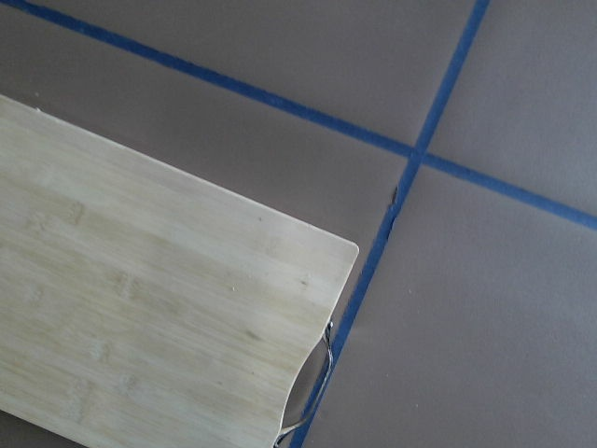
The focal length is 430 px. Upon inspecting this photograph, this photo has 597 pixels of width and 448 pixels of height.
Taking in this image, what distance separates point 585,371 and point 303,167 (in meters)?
0.29

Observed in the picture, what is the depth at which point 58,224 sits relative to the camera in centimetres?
34.1

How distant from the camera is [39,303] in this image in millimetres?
343

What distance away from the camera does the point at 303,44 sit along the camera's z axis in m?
0.34

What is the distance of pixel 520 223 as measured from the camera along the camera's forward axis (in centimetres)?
34.7

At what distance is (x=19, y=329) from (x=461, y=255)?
0.36 meters

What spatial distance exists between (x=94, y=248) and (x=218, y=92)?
159 mm

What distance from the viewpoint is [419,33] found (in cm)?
34.1

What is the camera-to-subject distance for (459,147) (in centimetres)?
34.6

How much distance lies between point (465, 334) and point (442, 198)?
11.4 centimetres

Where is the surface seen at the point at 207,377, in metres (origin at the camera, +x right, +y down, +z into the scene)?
(-0.073, 0.124, 0.344)

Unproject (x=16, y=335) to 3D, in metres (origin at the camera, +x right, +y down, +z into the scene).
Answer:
(-0.227, 0.091, 0.345)

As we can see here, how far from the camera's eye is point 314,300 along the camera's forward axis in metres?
0.34

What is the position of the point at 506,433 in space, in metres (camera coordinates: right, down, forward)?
(0.173, 0.175, 0.356)

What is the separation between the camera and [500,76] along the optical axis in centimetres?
34.2

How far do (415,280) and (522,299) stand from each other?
89mm

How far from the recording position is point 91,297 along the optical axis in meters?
0.34

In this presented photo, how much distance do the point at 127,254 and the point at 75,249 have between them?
42 millimetres
